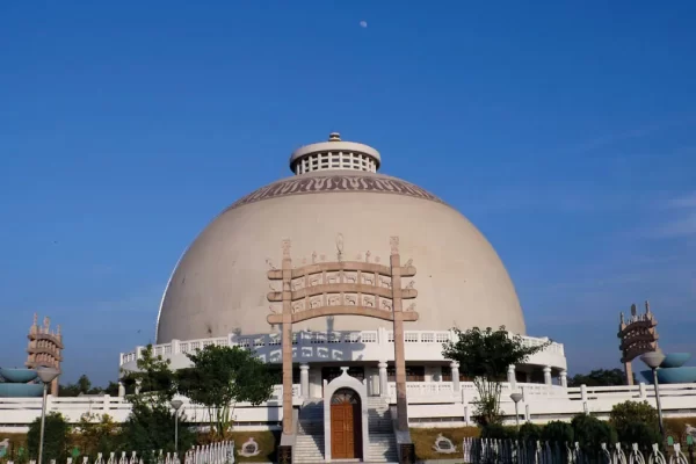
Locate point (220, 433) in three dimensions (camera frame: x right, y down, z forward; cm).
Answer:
(-472, 748, 2731)

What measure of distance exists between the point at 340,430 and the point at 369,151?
1119 inches

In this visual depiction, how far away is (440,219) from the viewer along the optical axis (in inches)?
1762

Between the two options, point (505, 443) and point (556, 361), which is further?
point (556, 361)

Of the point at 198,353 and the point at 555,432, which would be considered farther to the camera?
the point at 198,353

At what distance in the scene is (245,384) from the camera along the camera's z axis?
92.6 ft

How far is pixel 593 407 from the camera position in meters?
30.4

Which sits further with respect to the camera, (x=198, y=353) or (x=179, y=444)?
(x=198, y=353)

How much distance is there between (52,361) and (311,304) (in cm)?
2378

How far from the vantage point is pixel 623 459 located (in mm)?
14367

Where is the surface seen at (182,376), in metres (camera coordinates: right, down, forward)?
(-6.13, 5.36, 27.25)

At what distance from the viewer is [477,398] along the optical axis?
99.7 feet

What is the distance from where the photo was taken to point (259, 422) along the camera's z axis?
29.1 m

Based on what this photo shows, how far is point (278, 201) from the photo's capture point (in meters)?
44.4

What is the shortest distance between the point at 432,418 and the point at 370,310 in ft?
16.6

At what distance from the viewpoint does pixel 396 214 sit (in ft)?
142

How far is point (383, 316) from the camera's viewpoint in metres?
27.9

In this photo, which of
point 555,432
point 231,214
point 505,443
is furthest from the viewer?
point 231,214

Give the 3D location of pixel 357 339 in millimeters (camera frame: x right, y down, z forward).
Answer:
(474, 5159, 35312)

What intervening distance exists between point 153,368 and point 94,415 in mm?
3980

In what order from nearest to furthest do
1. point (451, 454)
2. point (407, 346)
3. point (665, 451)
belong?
point (665, 451) < point (451, 454) < point (407, 346)

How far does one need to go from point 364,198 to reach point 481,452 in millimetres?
22754

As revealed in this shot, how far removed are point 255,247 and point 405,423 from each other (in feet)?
60.5
